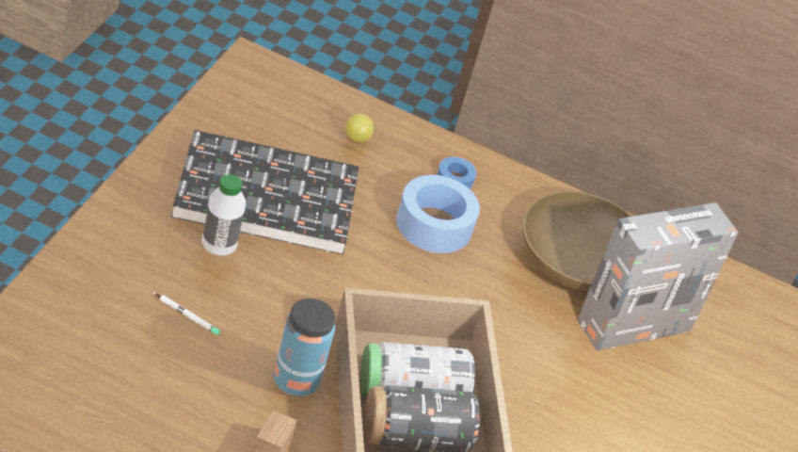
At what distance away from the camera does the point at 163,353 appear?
2.263 metres

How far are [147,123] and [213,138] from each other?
124.1cm

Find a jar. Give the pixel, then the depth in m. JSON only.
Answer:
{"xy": [416, 367], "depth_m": 2.239}

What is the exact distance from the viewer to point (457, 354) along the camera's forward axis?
226.5cm

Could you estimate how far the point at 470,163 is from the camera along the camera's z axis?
2638mm

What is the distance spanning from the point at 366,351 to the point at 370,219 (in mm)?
317

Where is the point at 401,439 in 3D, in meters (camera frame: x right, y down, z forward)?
(0.003, 0.269, 2.182)

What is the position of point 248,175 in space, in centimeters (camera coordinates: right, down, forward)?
(-21.8, -7.3, 251.0)

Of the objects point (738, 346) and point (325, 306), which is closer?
point (325, 306)

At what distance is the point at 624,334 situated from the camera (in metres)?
2.433

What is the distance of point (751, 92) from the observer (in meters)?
3.370

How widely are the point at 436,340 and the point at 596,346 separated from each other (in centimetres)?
23.2

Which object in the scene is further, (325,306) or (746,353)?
(746,353)

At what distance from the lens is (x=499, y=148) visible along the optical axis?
370.2 centimetres

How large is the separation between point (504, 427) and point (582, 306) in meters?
0.353

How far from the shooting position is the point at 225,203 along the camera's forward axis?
2.354m

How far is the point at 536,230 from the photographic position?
2.562 m

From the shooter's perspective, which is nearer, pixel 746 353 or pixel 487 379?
pixel 487 379
